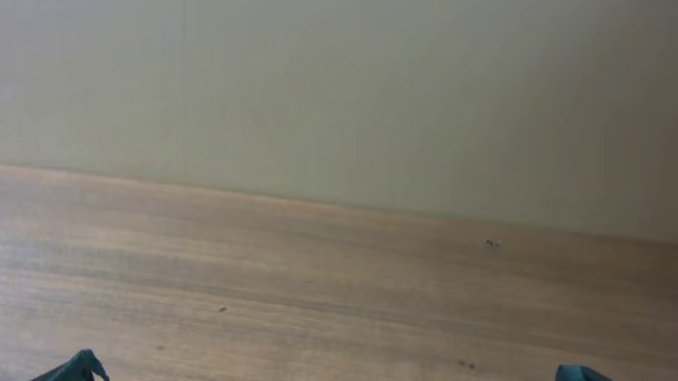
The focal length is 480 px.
Operator: camera to the spot at pixel (129,293) longer than camera to the spot at pixel (294,83)? True or false?
Robot: false
Operator: camera to the spot at pixel (474,216) longer than camera to the spot at pixel (204,319)? True or false?
Robot: true
Operator: Give me the range from the camera to the spot at pixel (263,194). Report lengths in inches.
Robot: The camera is 25.4 inches from the spot at pixel (263,194).
Operator: How far do you reckon the spot at pixel (129,293) is from the spot at pixel (474,216), in inches?
Robot: About 17.1 inches, straight-line.
Operator: What distance separates the spot at pixel (607,194) from the camera, in inches?
Robot: It's roughly 24.4 inches from the lens.
